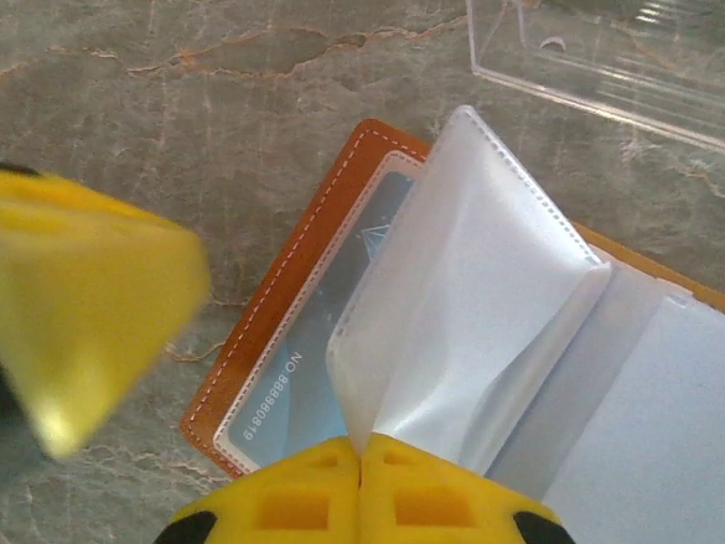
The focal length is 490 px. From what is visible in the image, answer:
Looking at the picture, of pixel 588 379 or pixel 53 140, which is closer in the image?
pixel 588 379

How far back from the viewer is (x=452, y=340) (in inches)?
4.47

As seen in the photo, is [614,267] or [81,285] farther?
[614,267]

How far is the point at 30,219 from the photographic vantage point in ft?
0.25

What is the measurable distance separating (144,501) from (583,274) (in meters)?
0.15

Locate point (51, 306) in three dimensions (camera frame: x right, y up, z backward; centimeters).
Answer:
(-4.3, -0.5, -6.6)

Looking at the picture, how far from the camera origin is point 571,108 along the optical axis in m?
0.13

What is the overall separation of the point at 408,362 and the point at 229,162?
0.306ft

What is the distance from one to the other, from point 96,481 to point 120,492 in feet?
0.04

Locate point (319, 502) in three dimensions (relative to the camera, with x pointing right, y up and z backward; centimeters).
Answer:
(-0.6, -3.3, -7.0)

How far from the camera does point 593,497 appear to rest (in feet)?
0.35

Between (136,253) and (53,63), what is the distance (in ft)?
0.58

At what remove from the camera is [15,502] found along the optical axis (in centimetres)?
17.6

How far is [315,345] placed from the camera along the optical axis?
0.13 m

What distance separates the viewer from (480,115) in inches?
5.29

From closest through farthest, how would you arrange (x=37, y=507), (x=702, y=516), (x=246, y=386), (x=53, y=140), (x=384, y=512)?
1. (x=384, y=512)
2. (x=702, y=516)
3. (x=246, y=386)
4. (x=37, y=507)
5. (x=53, y=140)

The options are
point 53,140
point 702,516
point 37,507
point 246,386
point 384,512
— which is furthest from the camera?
point 53,140

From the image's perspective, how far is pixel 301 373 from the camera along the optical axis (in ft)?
0.44

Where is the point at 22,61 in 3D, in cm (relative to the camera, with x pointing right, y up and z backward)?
(-14.7, 9.1, -20.9)

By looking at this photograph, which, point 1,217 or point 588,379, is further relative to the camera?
point 588,379

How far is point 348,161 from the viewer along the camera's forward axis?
135 mm

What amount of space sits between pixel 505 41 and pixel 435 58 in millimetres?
20

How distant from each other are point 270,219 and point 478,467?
94mm
